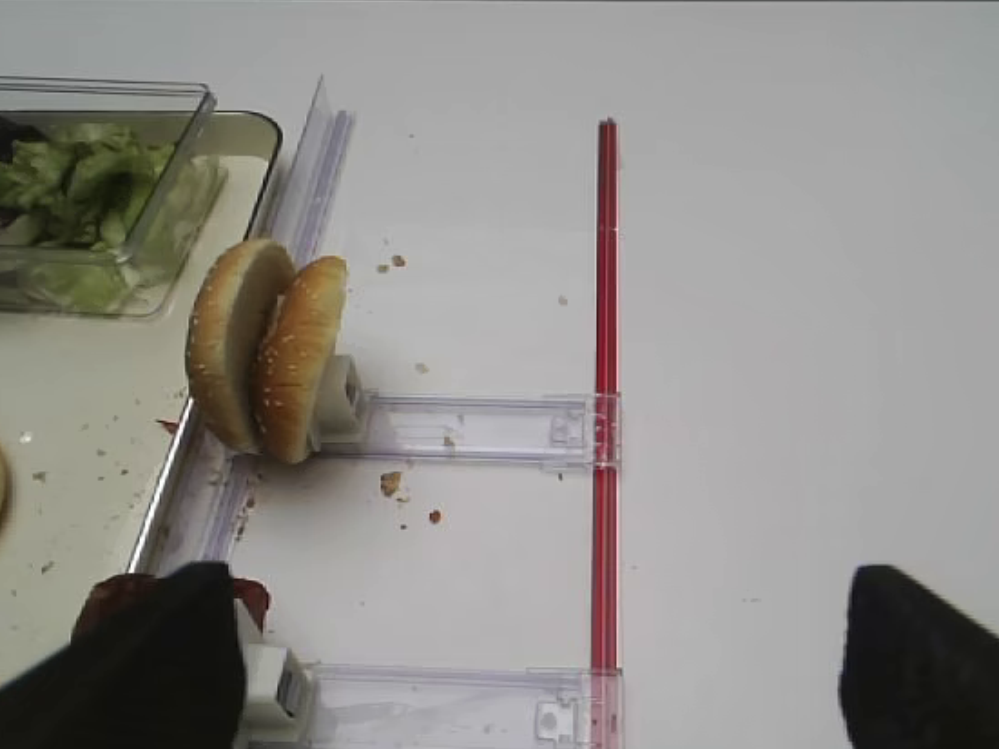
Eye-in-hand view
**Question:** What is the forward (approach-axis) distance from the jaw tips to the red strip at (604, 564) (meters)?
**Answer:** 0.216 m in the pointing direction.

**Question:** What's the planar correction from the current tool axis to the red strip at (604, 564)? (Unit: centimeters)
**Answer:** It's 2.7 cm to the right and 13.0 cm down in the gripper's frame.

